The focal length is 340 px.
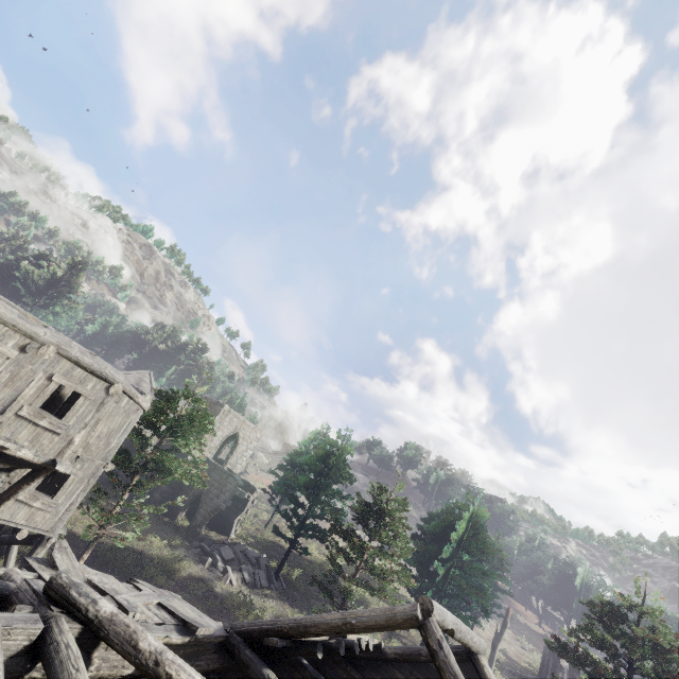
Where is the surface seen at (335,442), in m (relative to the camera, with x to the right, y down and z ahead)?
(-0.30, 8.36, 27.45)

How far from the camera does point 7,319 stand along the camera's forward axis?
9.48 m

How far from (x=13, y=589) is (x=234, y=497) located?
2486 cm

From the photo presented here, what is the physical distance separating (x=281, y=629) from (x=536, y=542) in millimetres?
94157

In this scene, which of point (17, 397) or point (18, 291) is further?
point (18, 291)

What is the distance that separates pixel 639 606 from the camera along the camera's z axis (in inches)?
701

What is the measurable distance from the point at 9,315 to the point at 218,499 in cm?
2109

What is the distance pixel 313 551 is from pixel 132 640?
31.8 m

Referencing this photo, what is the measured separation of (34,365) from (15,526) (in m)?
6.24

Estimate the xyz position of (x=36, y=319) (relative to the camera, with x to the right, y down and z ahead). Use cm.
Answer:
(-1035, -67, 1160)

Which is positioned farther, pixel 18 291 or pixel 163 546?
pixel 18 291

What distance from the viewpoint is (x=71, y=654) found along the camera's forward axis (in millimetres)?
5258

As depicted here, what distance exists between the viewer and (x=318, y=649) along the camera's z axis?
8070mm

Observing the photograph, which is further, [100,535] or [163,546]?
[163,546]

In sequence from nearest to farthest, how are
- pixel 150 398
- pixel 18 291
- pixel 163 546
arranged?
pixel 150 398, pixel 163 546, pixel 18 291

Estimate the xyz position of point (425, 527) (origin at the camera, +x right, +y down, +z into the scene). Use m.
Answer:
(6.78, 14.77, 26.62)

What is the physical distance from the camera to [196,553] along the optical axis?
884 inches

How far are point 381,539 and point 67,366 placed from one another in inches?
643

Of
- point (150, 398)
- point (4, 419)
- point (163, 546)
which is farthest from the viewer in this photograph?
point (163, 546)

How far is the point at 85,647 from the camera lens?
613cm

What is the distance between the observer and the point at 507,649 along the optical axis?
3906 centimetres

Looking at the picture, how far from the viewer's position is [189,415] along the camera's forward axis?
1789 centimetres

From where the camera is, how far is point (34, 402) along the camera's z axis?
10.0m
